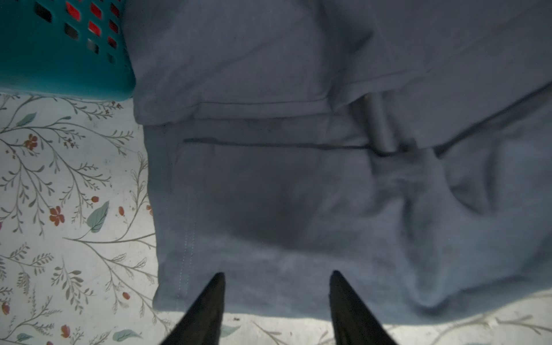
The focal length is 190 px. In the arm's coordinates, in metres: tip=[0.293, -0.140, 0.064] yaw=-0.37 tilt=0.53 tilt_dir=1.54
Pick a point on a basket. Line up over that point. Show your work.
Basket: at (53, 68)
Going straight down, the gripper lands at: (287, 247)
Gap right in the picture ≈ -0.123 m
Gap up in the picture ≈ 0.106 m
Picture right, in the arm's axes = (cos(yaw), sin(yaw)) = (cos(-0.37), sin(-0.37)) = (0.932, -0.362)
Picture up, in the arm's axes = (-sin(yaw), cos(yaw)) = (0.362, 0.932)
Move = gap right * picture right + gap up * picture up = -0.123 * (0.932, -0.362) + 0.106 * (0.362, 0.932) = (-0.076, 0.143) m
Goal = tip + move = (0.293, -0.140) + (-0.076, 0.143) = (0.217, 0.003) m
Distance to move = sqrt((-0.076)^2 + 0.143^2) = 0.162 m
Lined up to begin with (within 0.02 m)? 0.162 >= 0.02, so no
